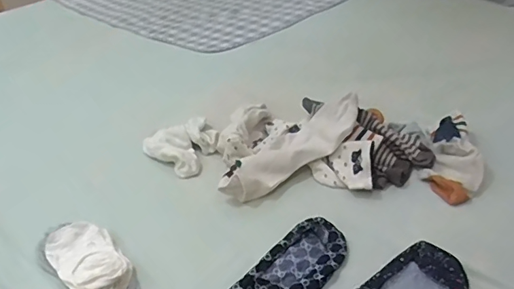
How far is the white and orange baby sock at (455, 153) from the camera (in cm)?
64.0
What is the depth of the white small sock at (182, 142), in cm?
73.8
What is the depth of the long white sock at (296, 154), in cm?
66.8
